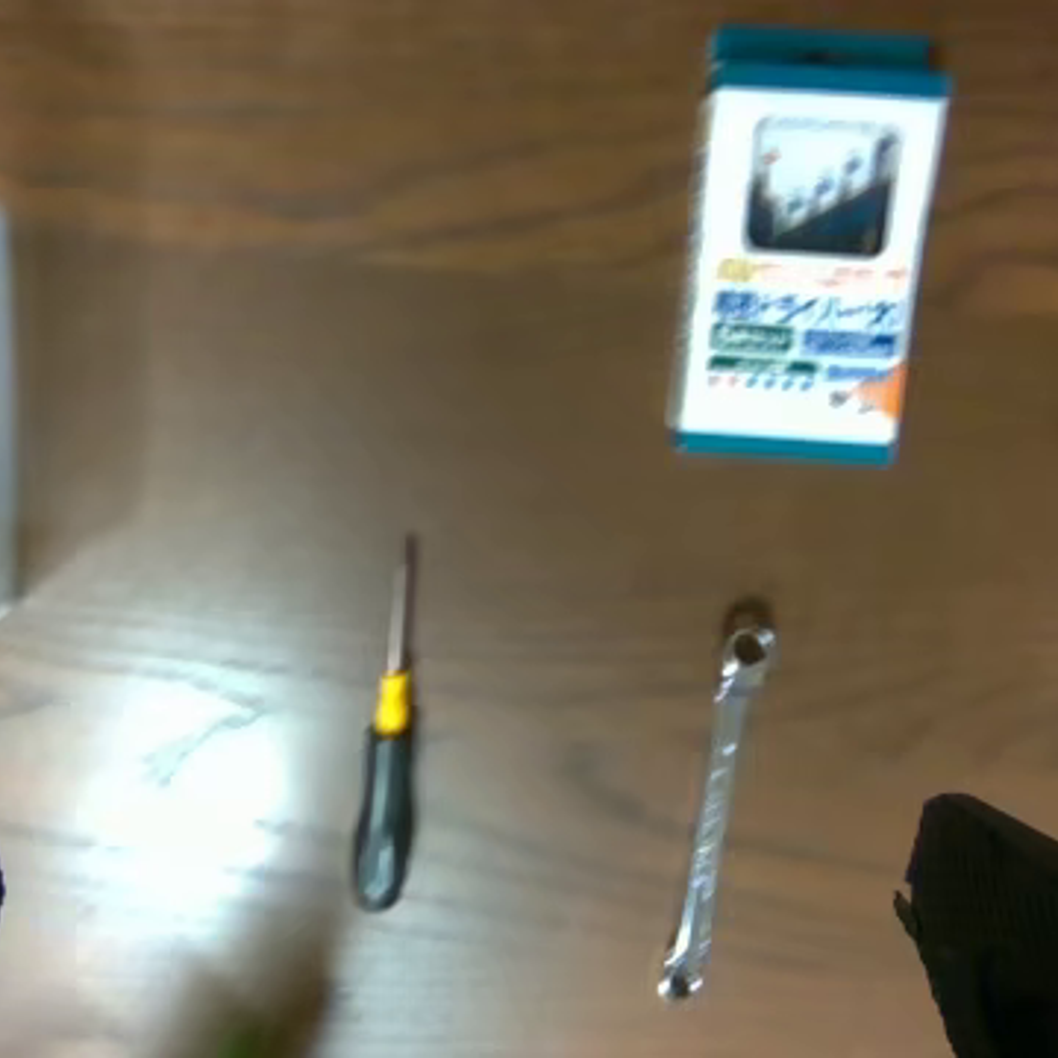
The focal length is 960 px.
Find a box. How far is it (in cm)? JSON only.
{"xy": [827, 101], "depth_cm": 31.6}
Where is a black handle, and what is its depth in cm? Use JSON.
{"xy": [383, 827], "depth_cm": 37.7}
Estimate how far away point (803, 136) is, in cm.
31.9
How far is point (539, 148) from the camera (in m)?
0.343
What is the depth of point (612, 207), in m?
0.345
